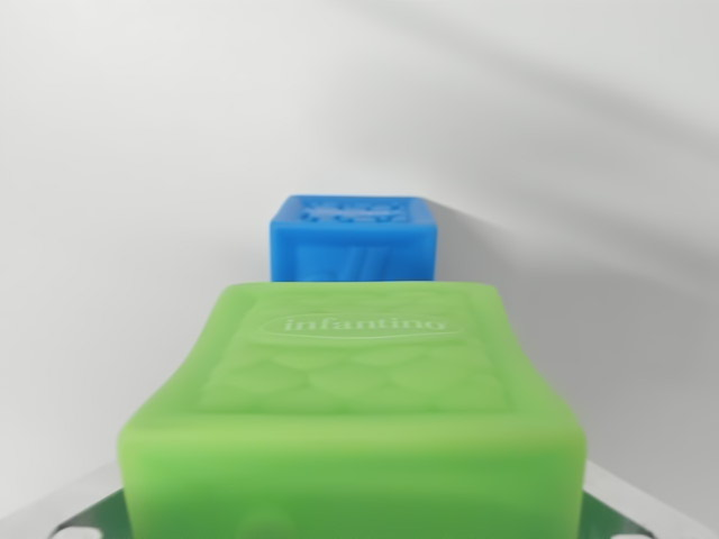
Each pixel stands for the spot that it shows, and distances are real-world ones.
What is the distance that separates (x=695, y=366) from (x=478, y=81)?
0.152 m

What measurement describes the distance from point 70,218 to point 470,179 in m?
0.158

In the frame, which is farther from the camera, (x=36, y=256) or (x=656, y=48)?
(x=36, y=256)

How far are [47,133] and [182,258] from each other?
68 millimetres

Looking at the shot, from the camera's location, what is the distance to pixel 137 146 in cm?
21.9

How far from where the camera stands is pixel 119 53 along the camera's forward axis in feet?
0.687

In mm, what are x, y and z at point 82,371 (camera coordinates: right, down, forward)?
(-122, 42, 244)

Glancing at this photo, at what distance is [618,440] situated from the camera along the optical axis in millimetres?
254

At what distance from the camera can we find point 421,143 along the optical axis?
219 mm

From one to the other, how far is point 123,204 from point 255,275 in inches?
2.28

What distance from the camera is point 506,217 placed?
22.7 cm

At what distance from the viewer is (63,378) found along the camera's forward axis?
9.63 inches

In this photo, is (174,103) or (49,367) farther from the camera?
(49,367)

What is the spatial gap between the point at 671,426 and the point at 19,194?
28.7 centimetres

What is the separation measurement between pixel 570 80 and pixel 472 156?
4.4 centimetres

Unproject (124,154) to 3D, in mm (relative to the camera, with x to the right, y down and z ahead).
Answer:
(-94, -45, 219)

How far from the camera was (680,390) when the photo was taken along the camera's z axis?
0.810ft

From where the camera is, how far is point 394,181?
22.3 centimetres

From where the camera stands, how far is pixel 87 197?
224 mm

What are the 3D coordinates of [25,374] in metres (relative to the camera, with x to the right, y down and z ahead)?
(-0.146, 0.044, 0.244)

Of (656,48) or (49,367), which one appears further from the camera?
(49,367)
